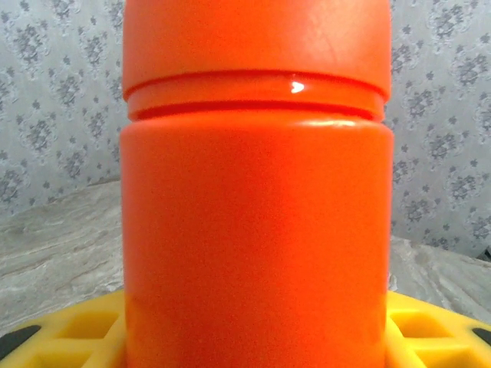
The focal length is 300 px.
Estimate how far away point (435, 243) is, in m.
0.59
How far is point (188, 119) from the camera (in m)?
0.05
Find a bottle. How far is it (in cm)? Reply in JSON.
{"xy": [257, 192], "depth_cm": 4.4}
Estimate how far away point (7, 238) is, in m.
0.38
